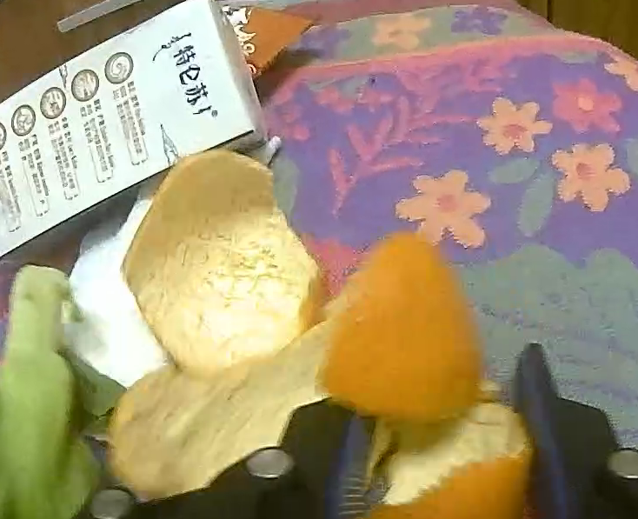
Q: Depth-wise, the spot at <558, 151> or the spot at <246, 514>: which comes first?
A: The spot at <246, 514>
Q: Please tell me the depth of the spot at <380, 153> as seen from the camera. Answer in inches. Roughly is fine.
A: Approx. 7 in
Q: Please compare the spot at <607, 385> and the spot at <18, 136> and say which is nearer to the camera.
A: The spot at <607, 385>
